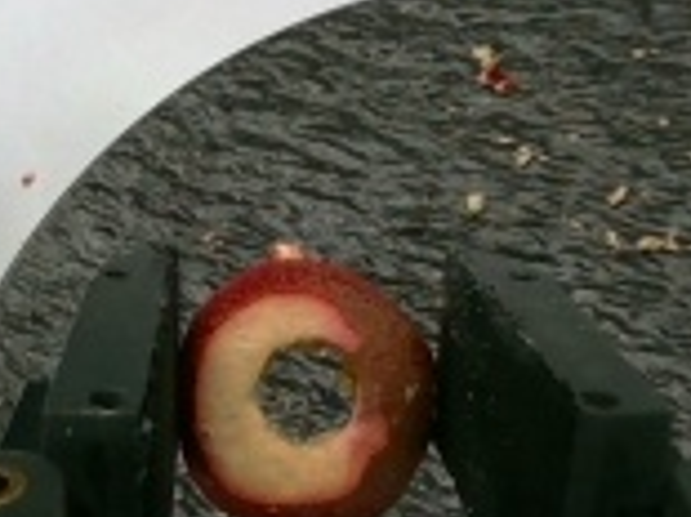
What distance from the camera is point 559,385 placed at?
0.254 feet

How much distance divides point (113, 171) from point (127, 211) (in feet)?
0.038

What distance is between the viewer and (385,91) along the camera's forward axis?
0.225 meters

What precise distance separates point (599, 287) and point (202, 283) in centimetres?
8.6

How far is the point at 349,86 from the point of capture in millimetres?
228

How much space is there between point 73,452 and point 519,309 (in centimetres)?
4.1

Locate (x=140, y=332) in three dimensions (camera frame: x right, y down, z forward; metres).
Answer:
(-0.018, 0.006, 0.084)

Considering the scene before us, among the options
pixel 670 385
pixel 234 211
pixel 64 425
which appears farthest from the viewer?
pixel 234 211

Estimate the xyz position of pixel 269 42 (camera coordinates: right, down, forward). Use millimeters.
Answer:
(-19, -53, 236)

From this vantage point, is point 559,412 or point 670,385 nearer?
point 559,412

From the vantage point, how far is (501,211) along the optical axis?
205 mm

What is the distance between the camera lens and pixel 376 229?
214 millimetres

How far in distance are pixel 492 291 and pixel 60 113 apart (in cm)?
22.3

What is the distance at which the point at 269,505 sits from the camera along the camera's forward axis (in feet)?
0.314

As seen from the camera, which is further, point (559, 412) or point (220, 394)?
point (220, 394)

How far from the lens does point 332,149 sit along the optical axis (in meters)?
0.225

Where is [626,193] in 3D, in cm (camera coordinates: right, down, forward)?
(5.4, -1.3, 19.7)

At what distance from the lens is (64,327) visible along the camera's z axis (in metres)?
0.222

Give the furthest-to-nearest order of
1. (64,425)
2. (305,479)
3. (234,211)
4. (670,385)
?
(234,211) > (670,385) > (305,479) > (64,425)

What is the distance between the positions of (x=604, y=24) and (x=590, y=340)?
142mm

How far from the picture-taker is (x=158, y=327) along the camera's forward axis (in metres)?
0.086

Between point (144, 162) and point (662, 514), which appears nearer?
point (662, 514)

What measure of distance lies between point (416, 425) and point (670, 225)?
107 mm
